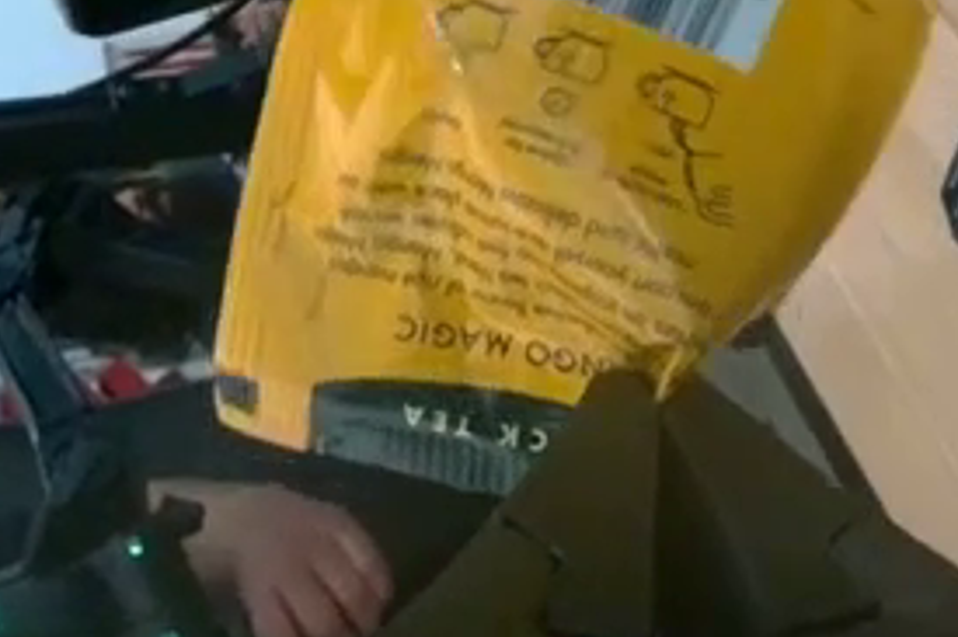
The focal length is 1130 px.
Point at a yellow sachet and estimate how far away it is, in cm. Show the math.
Location: (590, 85)
Endpoints: (266, 111), (816, 249)
Size in the image = sqrt((816 - 266)^2 + (249 - 111)^2) = 567 px
Real size ≈ 5.8 cm
Depth = focal length * real size / size in the image = 1130 * 5.8 / 567 = 11.6 cm
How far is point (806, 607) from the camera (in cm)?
6.3
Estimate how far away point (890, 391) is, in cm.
51.1
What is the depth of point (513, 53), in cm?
11.0
